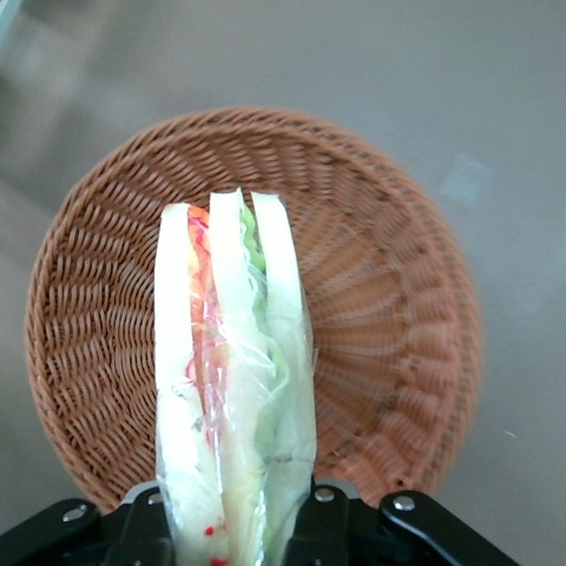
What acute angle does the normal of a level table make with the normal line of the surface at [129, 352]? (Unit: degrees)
13

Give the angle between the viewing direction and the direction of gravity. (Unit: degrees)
9

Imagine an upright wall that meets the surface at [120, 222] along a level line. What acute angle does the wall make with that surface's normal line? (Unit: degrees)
61

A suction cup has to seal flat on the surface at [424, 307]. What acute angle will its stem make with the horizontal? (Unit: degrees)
26

